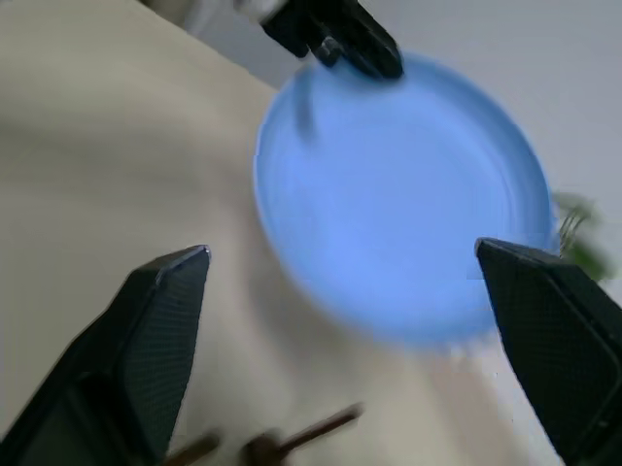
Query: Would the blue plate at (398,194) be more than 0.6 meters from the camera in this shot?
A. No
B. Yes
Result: A
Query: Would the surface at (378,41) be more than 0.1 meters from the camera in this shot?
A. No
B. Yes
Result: B
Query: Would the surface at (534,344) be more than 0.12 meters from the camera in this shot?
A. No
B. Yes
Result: A
